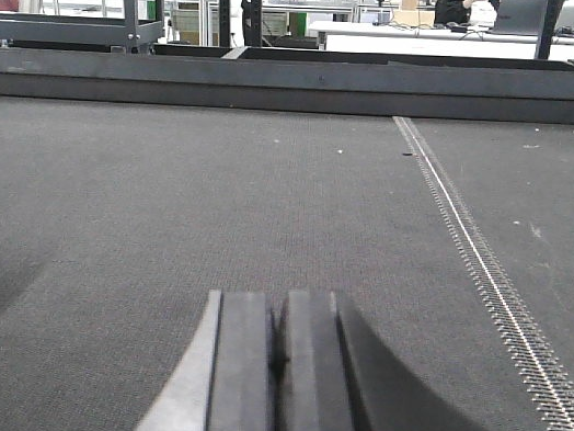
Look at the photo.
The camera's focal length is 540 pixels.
[INFO] distance from camera to point (528, 293): 42.3 cm
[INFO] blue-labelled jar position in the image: Not in frame
